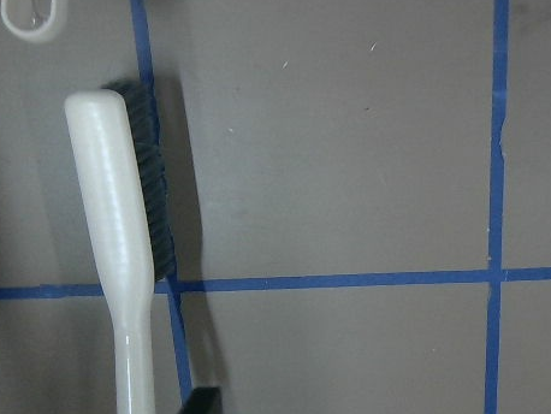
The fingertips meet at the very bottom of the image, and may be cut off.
how far left right up down to get on the white brush handle at (98, 119)
In cm, please. -> left: 16.7; up: 8.5
How far is the white brush handle at (98, 119) beyond where the jaws currently end, along the gripper axis (cm)? -> 18.6
